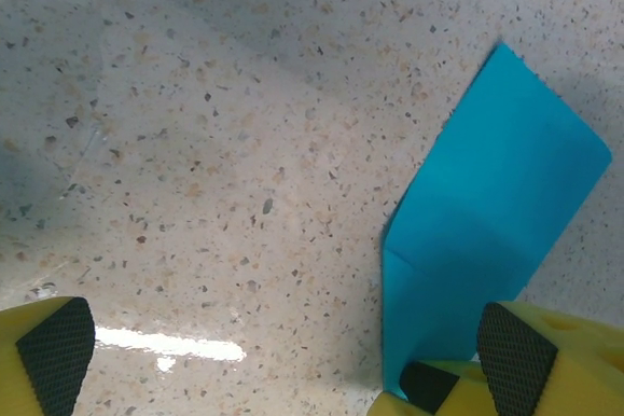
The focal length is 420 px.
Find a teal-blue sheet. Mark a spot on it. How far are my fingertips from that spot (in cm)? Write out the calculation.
Where the fingertips would meet: at (284, 319), depth ≈ 9.3 cm
Teal-blue sheet: at (512, 165), depth ≈ 20.2 cm
Ahead = object depth − fingertip depth = 20.2 − 9.3 = 10.9 cm
Right of the fingertips ≈ 11.2 cm
Down from the fingertips ≈ -3.4 cm
Total distance = √(ahead² + right² + down²) = √(10.9² + 11.2² + (-3.4)²) = 16.0 cm
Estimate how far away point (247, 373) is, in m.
0.152
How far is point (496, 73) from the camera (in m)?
0.181
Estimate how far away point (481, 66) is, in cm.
17.6
